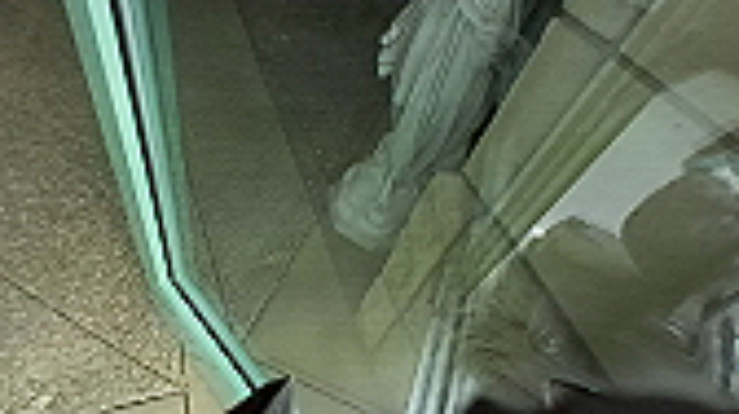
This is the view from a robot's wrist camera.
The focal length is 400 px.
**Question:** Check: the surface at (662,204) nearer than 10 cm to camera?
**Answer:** no

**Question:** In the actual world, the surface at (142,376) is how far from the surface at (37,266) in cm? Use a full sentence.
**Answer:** The surface at (142,376) and the surface at (37,266) sit about 44.8 cm from each other.

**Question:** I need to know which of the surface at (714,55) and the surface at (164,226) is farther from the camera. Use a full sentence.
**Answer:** Comparing how far the surface at (714,55) and the surface at (164,226) are from the camera, the farther is the surface at (164,226).

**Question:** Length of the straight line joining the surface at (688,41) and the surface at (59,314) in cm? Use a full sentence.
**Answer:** The Euclidean distance from the surface at (688,41) to the surface at (59,314) measures 141.8 cm.

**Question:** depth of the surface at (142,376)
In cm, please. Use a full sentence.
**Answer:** The surface at (142,376) appears at a camera distance of 110.5 cm.

